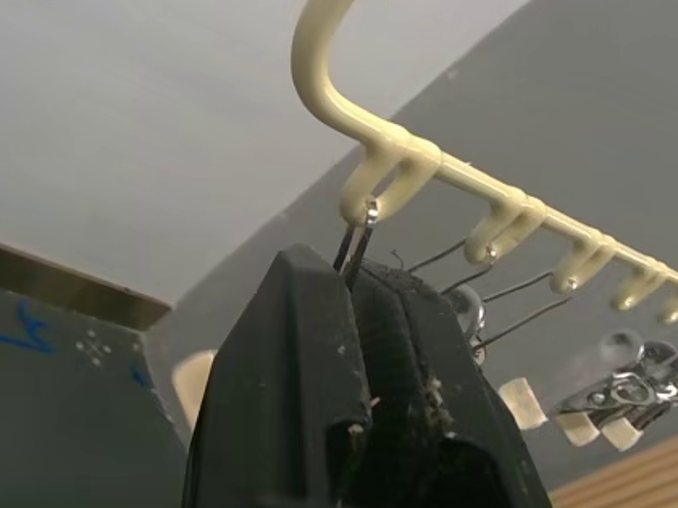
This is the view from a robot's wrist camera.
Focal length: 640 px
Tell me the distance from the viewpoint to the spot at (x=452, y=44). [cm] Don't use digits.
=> one hundred four centimetres
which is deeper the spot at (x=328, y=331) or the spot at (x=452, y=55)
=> the spot at (x=452, y=55)
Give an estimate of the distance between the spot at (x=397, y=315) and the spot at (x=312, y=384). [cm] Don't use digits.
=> two centimetres
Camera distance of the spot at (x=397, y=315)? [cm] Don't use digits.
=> eight centimetres
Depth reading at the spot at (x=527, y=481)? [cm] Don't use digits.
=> six centimetres
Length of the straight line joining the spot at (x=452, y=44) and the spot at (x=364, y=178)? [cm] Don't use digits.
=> one hundred one centimetres
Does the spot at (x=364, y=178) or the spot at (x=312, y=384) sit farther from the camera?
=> the spot at (x=364, y=178)
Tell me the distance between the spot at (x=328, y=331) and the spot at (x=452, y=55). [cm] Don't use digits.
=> one hundred six centimetres
